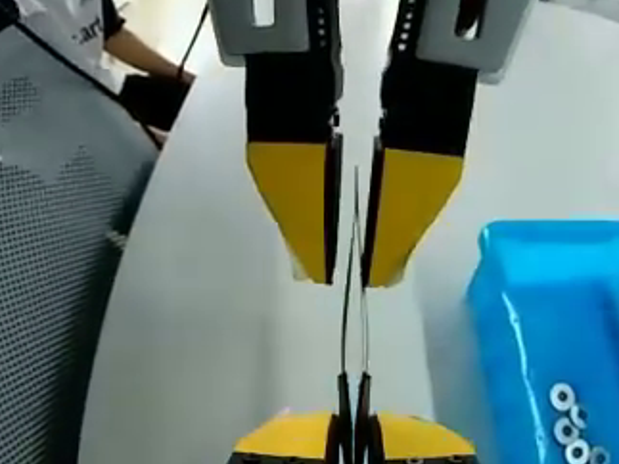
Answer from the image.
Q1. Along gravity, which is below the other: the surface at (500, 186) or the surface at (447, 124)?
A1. The surface at (500, 186)

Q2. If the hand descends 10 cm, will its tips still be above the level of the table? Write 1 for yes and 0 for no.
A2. 0

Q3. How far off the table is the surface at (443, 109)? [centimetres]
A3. 14.6 cm

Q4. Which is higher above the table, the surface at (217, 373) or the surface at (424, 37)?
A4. The surface at (424, 37)

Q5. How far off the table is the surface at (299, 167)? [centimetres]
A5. 13.1 cm

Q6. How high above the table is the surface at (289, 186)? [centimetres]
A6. 12.6 cm

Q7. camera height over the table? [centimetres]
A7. 19.8 cm

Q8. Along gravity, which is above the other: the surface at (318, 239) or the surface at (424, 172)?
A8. The surface at (424, 172)

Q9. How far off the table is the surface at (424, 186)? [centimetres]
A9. 12.9 cm

